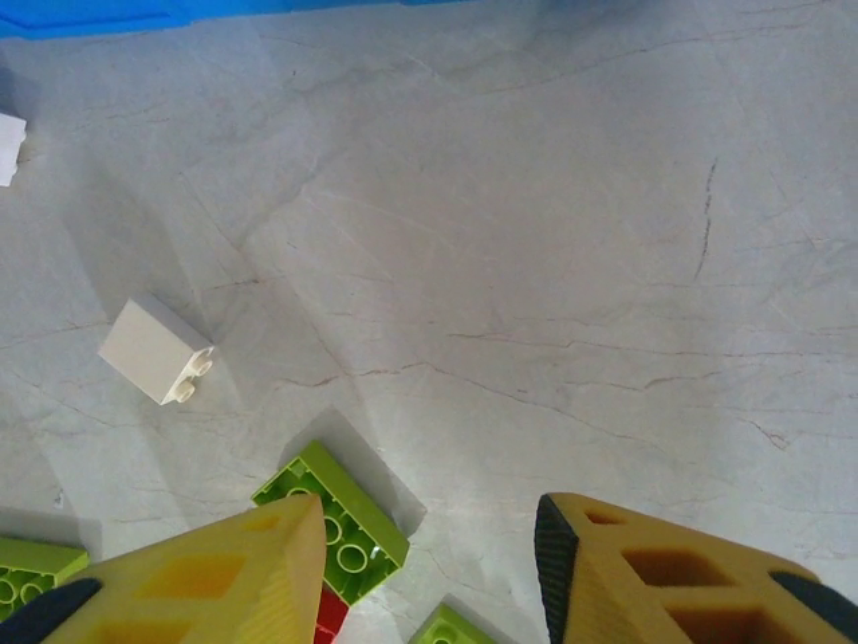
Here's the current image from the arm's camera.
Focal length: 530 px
Judging by the image, which way, down or up, should the white lego at [153, 348] go to reach the lime green lego at [368, 549]?
Down.
With the white lego at [153, 348] as the goal, is the required motion of the lime green lego at [368, 549] to the left or to the right in the image?
Left.
